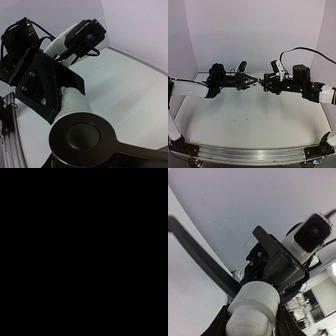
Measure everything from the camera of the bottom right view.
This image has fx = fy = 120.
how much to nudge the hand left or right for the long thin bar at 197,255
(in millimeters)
81 to the left
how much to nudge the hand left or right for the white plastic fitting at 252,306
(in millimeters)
2 to the left
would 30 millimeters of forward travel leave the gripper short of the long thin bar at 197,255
yes
